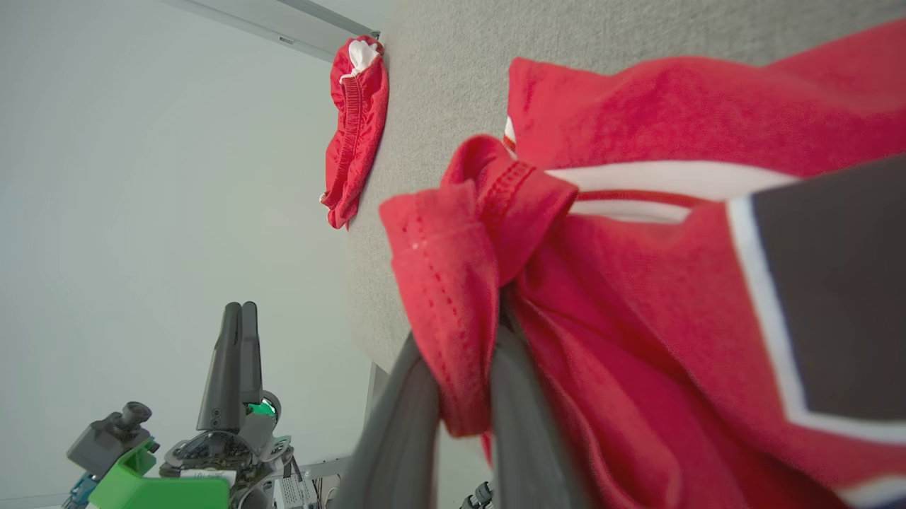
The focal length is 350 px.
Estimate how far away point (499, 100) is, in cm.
22.4
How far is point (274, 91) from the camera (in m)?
0.944
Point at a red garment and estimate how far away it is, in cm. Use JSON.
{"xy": [359, 87], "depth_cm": 40.7}
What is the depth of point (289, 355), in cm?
99.3
